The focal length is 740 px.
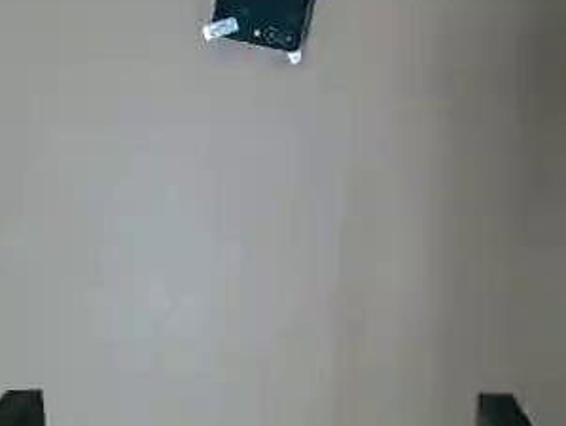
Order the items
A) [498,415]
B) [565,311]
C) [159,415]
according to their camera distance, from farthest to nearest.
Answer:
[159,415]
[565,311]
[498,415]

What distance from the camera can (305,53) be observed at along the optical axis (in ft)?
1.897

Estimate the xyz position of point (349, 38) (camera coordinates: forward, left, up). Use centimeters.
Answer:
(57.4, -5.3, 13.8)

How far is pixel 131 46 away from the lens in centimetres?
58.7

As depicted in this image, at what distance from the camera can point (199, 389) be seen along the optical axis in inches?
25.21

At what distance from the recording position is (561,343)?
1.997ft

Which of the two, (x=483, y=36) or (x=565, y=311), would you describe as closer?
(x=483, y=36)

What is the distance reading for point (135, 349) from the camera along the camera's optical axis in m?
0.638

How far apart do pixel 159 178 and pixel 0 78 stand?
15.4 centimetres

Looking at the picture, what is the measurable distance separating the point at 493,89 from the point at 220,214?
0.793 feet

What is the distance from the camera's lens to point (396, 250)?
60.4 cm

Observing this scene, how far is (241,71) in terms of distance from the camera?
0.585 metres

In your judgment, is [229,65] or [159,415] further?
[159,415]

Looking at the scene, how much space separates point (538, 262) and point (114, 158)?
1.172ft

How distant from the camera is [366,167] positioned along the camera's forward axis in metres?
0.592

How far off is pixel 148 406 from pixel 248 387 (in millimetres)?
89

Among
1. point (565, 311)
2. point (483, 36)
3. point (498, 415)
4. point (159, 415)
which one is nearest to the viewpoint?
point (498, 415)

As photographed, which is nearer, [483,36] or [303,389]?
[483,36]

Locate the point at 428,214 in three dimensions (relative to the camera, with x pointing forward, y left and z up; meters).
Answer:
(0.596, -0.119, -0.001)

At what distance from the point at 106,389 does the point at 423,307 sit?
0.916ft

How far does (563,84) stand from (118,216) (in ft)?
1.233

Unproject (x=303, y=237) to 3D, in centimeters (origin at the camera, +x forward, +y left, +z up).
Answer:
(60.7, -1.7, -1.9)

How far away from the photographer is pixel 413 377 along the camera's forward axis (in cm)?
62.4
